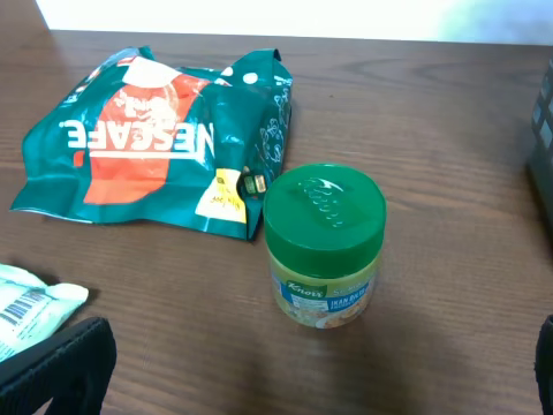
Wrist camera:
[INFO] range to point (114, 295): 26.5 centimeters
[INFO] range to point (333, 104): 42.6 centimeters
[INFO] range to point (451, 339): 22.5 centimeters
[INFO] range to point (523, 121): 38.1 centimeters
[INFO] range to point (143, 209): 29.4 centimeters
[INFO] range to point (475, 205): 30.1 centimeters
